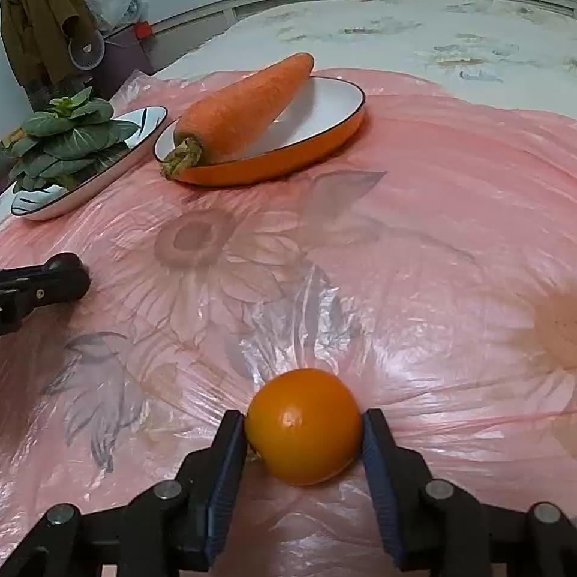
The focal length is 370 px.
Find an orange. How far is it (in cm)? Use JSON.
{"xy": [304, 423], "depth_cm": 10.0}
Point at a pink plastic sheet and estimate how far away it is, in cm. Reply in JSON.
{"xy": [528, 285], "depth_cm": 13.5}
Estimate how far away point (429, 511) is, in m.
0.07
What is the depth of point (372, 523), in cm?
9.9
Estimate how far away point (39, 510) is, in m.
0.11
